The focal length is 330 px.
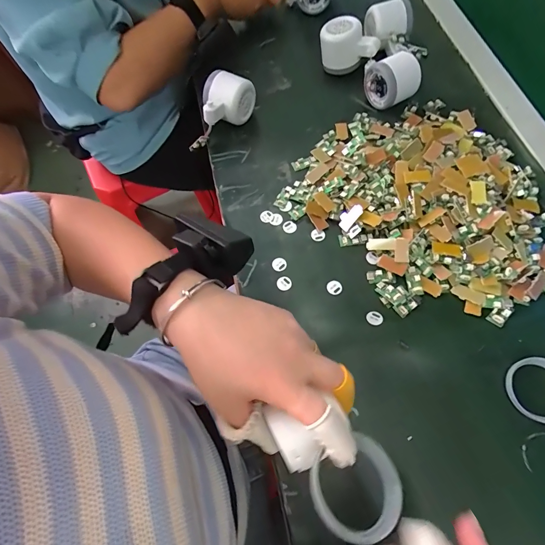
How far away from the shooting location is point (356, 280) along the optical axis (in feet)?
1.25

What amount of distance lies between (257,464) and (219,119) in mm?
456

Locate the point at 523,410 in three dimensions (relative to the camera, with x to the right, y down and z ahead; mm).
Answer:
(241, 133, 320)

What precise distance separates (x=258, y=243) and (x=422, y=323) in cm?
20.4

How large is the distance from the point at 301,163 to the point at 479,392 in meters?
0.34

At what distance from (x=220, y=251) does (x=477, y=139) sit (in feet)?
1.32

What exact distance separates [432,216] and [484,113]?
8.68 inches

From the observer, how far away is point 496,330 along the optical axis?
1.134 ft

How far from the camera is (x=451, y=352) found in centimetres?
34.0

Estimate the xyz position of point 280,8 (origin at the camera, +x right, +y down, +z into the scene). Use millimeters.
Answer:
(14, -468, 591)

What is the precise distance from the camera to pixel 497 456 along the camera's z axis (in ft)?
1.01

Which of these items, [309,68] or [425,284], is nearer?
[425,284]

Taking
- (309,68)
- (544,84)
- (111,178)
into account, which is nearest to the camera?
(309,68)

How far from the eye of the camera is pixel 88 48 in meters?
0.43

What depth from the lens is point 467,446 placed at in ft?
1.02

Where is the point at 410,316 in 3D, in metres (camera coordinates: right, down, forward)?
(0.148, 0.048, 0.358)

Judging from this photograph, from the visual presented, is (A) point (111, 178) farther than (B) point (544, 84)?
No

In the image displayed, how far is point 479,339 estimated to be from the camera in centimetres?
34.4

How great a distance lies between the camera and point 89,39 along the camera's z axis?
435mm

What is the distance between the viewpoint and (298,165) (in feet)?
1.49

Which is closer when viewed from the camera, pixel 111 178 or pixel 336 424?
pixel 336 424

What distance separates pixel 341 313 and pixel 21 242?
0.30 metres

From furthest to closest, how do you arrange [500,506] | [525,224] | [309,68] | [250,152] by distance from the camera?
[309,68]
[250,152]
[525,224]
[500,506]
